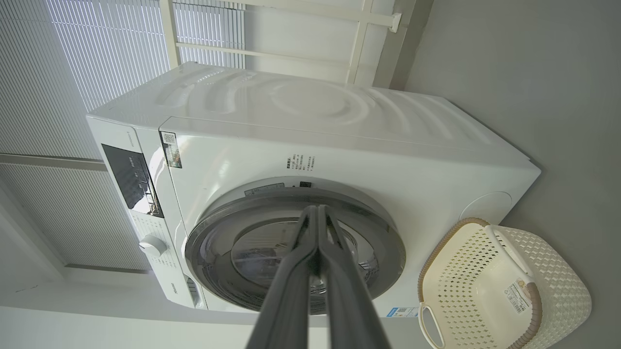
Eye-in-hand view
<question>Please estimate how far pixel <272, 195> lies from pixel <104, 260>. Measure in centimeters. Number only.</question>
<answer>246.8</answer>
<question>How far does the camera sit from pixel <215, 141>, in centimeters? Number only.</question>
<answer>39.6</answer>
<question>Quick one: how much further out is pixel <87, 103> than pixel <272, 195>, in centimeters? Number only.</question>
<answer>88.4</answer>
<question>Of pixel <501, 321> and pixel <104, 260>, which one is farther from the camera?</question>
<answer>pixel <104, 260></answer>
<question>How do pixel <228, 242> and pixel <221, 289> compare, which is closer to the camera?</question>
<answer>pixel <228, 242></answer>
